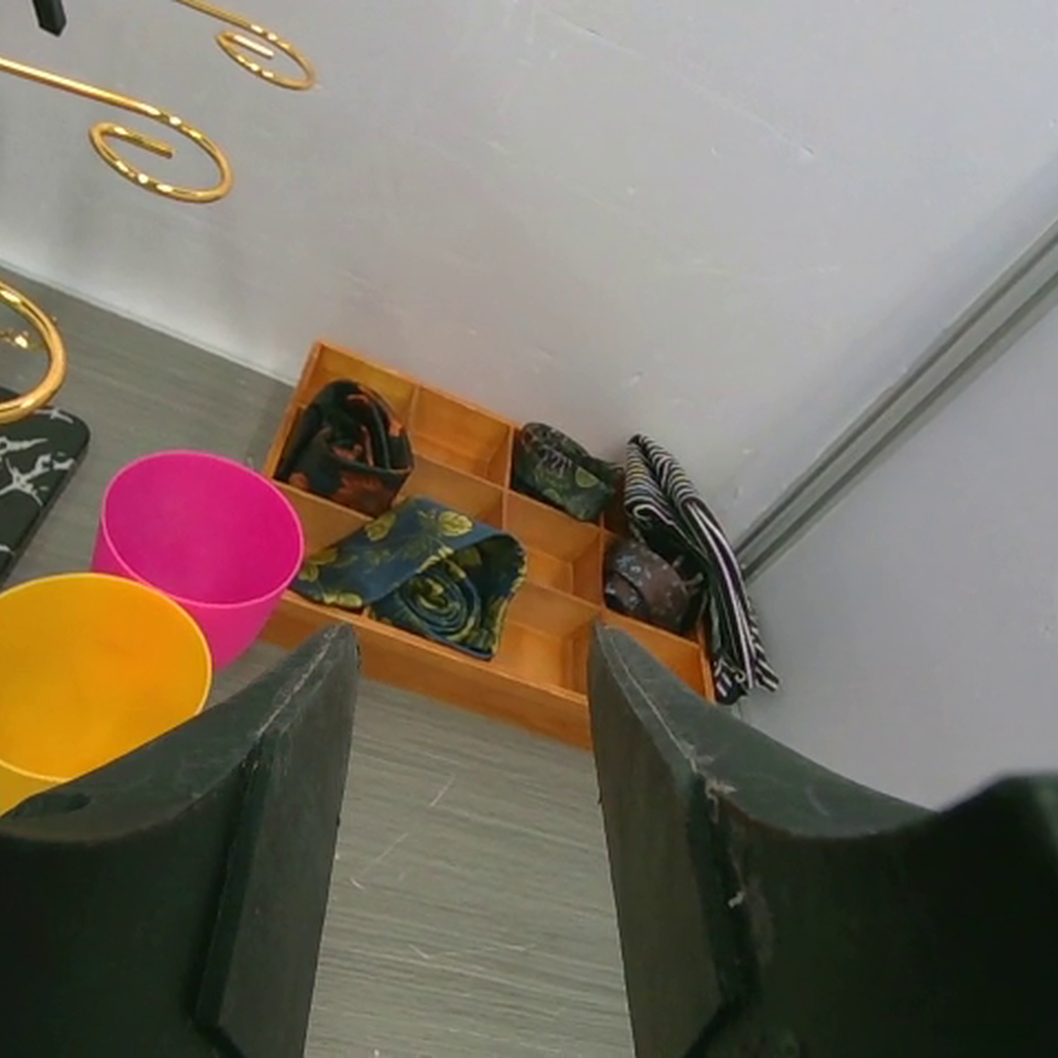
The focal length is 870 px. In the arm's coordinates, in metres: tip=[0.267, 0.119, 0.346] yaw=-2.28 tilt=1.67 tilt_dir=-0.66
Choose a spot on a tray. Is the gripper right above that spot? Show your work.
Tray: at (530, 684)
Where the gripper would land: below the picture
Offset right in the picture ≈ 0.166 m
Offset up in the picture ≈ 0.238 m
Picture right, in the arm's axes = (cos(yaw), sin(yaw)) = (cos(-2.28), sin(-2.28)) = (-0.651, -0.759)
Picture up, in the arm's axes = (-sin(yaw), cos(yaw)) = (0.759, -0.651)
Move = offset right · picture right + offset up · picture up = 0.166 · (-0.651, -0.759) + 0.238 · (0.759, -0.651) = (0.073, -0.281) m
Target = tip + move = (0.267, 0.119) + (0.073, -0.281) = (0.340, -0.162) m
Distance to move = √(0.073² + (-0.281)²) = 0.290 m
Lined up (within 0.02 m)? 0.290 ≥ 0.02, so no
